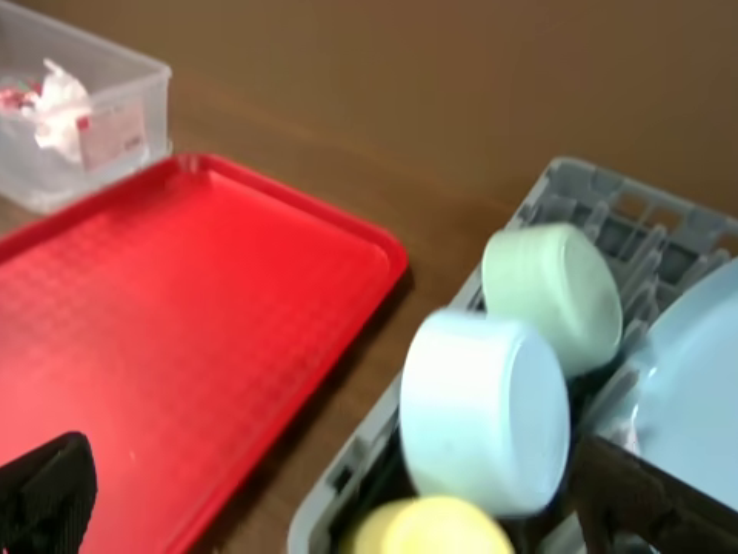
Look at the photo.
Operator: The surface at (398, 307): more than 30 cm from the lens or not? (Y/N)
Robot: Y.
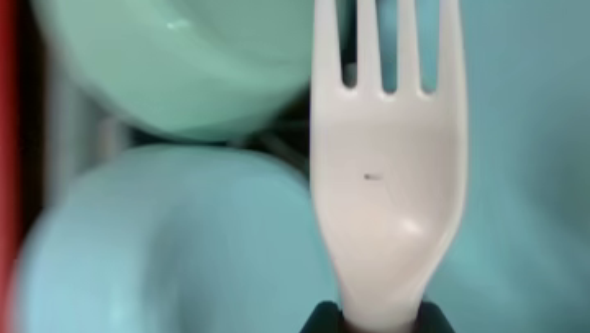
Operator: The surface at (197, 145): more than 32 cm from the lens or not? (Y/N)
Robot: N.
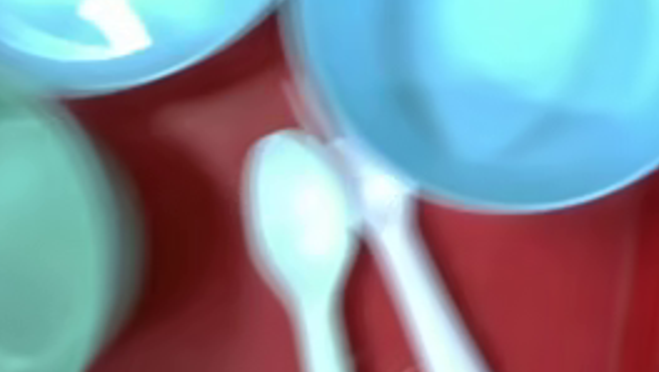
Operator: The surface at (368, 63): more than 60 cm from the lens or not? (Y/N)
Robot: N.
